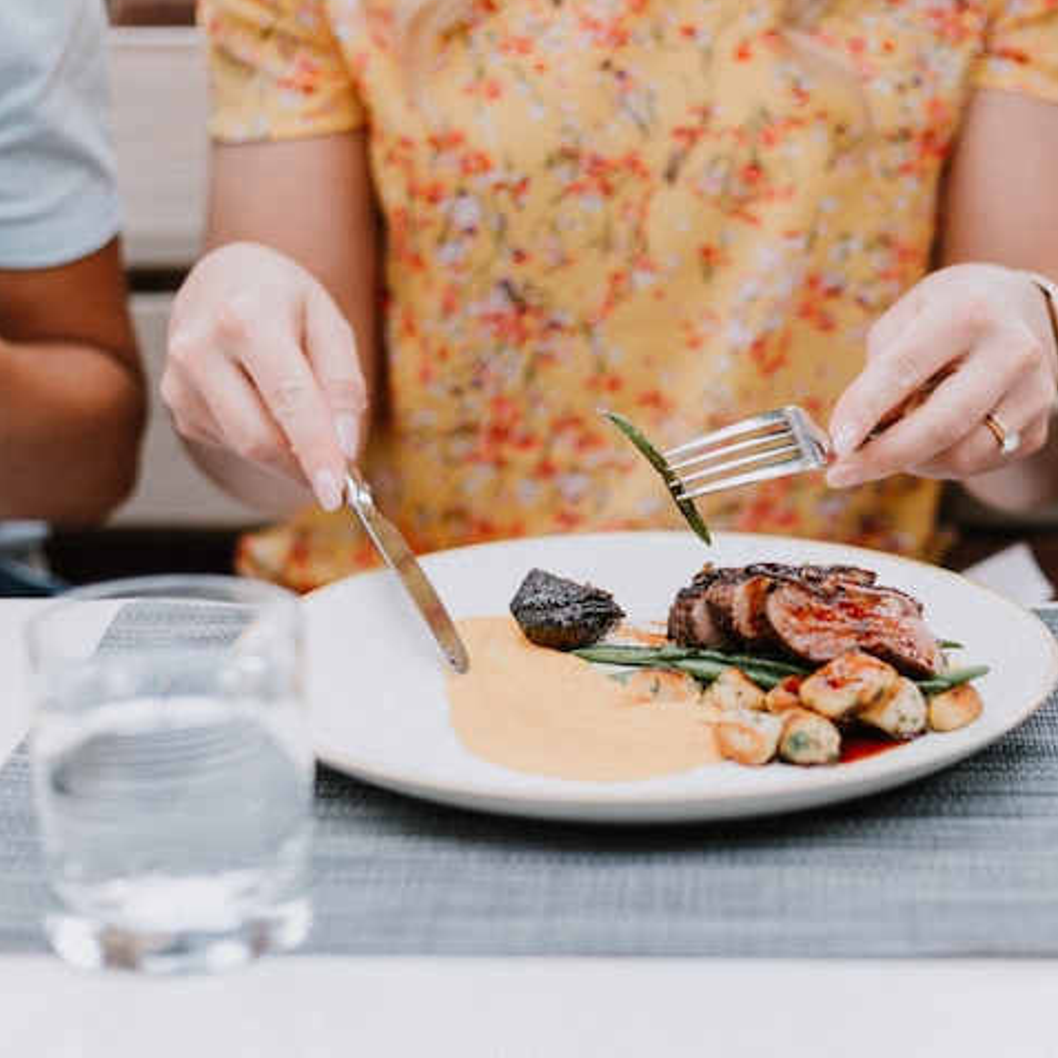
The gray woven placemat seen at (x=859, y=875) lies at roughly 84 centimetres from the camera.
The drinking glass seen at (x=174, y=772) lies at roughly 78 centimetres from the camera.
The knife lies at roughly 99 centimetres from the camera.
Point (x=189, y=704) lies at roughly 79 centimetres from the camera.
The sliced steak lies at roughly 94 centimetres from the camera.
